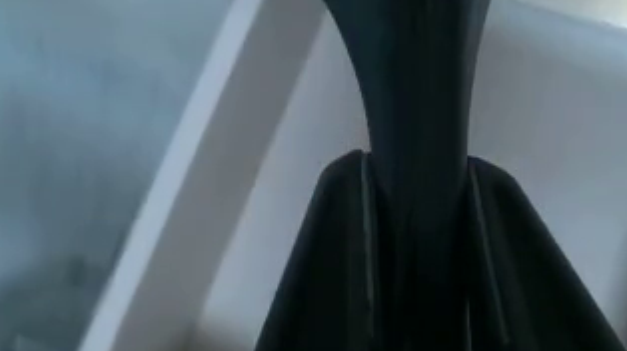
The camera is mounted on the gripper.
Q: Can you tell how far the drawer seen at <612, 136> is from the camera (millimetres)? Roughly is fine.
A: 476
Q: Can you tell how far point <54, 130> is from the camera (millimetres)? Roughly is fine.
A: 947
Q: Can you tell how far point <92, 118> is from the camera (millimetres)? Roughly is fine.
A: 936
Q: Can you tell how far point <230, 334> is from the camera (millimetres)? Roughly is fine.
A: 528
